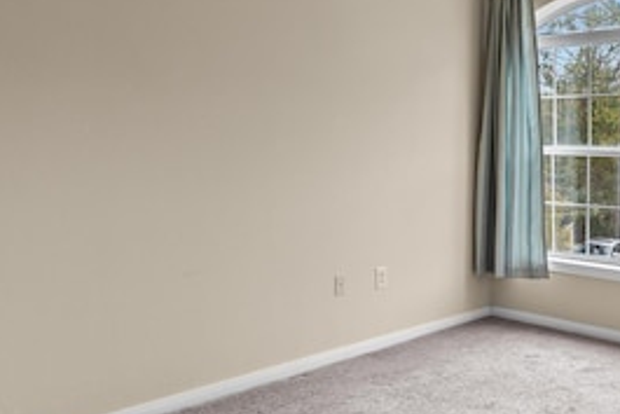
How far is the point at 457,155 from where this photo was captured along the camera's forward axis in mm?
4768

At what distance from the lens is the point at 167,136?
3.50m

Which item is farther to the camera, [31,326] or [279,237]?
[279,237]

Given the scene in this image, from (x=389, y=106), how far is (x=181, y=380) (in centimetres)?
188

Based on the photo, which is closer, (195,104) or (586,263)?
(195,104)

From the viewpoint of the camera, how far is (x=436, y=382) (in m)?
3.76

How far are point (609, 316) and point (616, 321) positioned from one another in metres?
0.06

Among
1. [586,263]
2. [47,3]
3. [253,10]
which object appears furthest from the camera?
[586,263]

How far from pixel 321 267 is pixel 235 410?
887 mm

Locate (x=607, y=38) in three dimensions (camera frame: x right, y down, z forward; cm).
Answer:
(191, -109, 434)

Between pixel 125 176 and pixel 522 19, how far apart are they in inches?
105

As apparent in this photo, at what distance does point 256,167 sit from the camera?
3.81m

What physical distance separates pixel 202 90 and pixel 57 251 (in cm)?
94

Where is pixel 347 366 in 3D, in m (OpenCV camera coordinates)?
(0.23, 0.86, 4.11)

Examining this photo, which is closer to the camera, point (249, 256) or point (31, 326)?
point (31, 326)

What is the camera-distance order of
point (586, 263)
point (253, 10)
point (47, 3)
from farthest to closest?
point (586, 263) → point (253, 10) → point (47, 3)

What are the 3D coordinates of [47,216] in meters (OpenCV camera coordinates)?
(-0.99, 0.02, 3.21)

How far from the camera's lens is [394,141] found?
174 inches

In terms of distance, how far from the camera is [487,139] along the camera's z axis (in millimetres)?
4707

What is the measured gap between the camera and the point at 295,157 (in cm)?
396

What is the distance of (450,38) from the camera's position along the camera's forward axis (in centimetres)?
465

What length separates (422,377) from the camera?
3.84 metres

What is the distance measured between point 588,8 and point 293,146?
7.23ft
